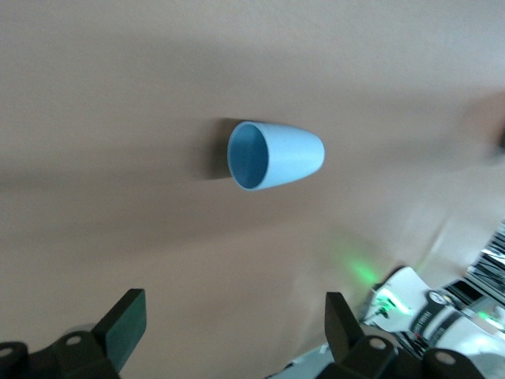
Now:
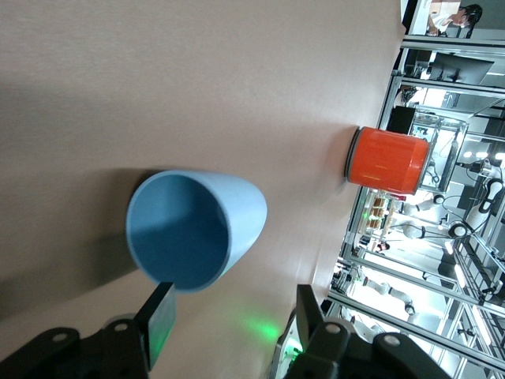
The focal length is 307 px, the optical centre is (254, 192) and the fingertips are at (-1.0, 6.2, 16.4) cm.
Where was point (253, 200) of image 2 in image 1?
[306, 146]
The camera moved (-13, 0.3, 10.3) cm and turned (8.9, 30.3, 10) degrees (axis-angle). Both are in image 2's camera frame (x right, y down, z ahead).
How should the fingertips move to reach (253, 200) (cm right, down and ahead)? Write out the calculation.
Match in image 1: (306, 146)
Lens distortion: small
Without the rotation = (306, 146) rotated by (-8.9, -30.3, -10) degrees = (134, 200)
Parallax in x = 134 - 253 = -119 px
Pixels from centre = 134 - 254 = -120 px
Depth = (focal length * move right - pixels from centre * move ahead) / parallax = (307 * (-13) - (-120) * 10.3) / (-119) = (-3991 - (-1236)) / (-119) = -2755 / (-119) = 23.2 cm
Right of the camera = (x - centre x) * depth / focal length = (253 - 254) * 23.2 / 307 = -0.1 cm
Down from the camera = (y - centre y) * depth / focal length = (200 - 192) * 23.2 / 307 = 0.6 cm
From the fingertips = (right, down, depth) - fingertips = (-0.1, 0.6, 23.2) - (-1.0, 6.2, 16.4) = (0.9, -5.6, 6.8) cm
Is that point where the fingertips would close? no
